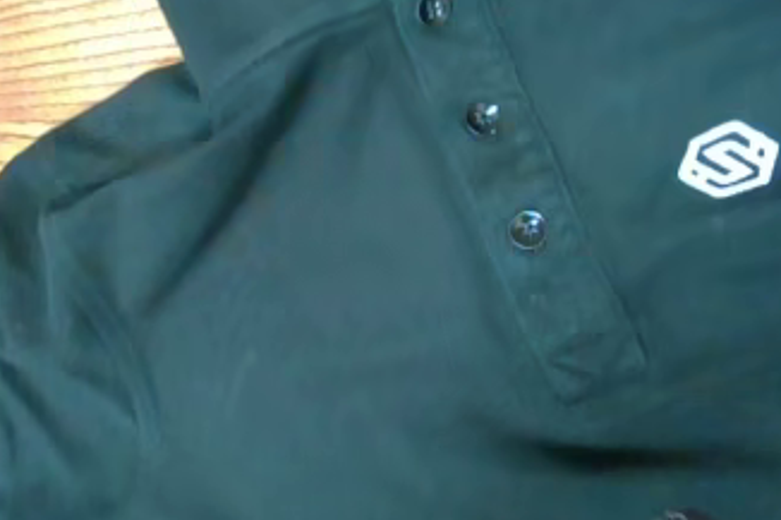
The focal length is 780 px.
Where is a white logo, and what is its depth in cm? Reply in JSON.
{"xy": [729, 156], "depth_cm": 20.5}
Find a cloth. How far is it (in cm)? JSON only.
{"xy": [542, 252], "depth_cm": 22.5}
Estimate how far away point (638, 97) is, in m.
0.213
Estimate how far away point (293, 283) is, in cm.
26.5
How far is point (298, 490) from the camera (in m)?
0.264
